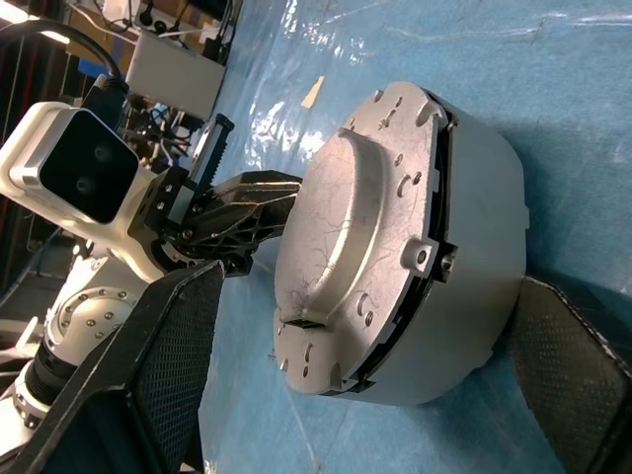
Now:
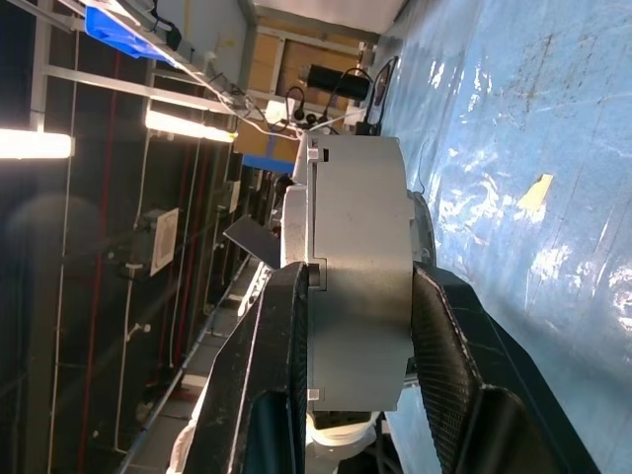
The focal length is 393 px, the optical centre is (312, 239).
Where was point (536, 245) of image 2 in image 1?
[304, 135]
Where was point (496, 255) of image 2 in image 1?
[280, 150]
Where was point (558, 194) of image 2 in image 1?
[324, 90]
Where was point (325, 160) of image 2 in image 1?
moved
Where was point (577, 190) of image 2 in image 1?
[334, 85]
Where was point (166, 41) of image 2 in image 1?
out of view
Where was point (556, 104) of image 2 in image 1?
[338, 15]
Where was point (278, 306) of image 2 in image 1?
on the gripper
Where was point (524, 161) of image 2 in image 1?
[312, 66]
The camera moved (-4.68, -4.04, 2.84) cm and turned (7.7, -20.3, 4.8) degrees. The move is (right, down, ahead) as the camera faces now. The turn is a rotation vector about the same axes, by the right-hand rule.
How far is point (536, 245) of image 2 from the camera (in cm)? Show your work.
In image 1: (304, 135)
Lens distortion: small
With the camera's turn undone = (304, 135) rotated by (-7.7, 20.3, -4.8) degrees = (440, 181)
Parallax in x = 440 − 536 = -96 px
Pixels from centre = 440 − 312 = 128 px
Depth = (focal length × move right − pixels from centre × move ahead) ÷ parallax = (393 × (-4.68) − 128 × 2.84) ÷ (-96) = (-1839.24 − 363.52) ÷ (-96) = -2202.76 ÷ (-96) = 22.9 cm
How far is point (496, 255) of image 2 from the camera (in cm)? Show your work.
In image 1: (280, 150)
Lens distortion: small
With the camera's turn undone = (280, 150) rotated by (-7.7, 20.3, -4.8) degrees = (416, 200)
Parallax in x = 416 − 496 = -80 px
Pixels from centre = 416 − 312 = 104 px
Depth = (focal length × move right − pixels from centre × move ahead) ÷ parallax = (393 × (-4.68) − 104 × 2.84) ÷ (-80) = (-1839.24 − 295.36) ÷ (-80) = -2134.6 ÷ (-80) = 26.7 cm
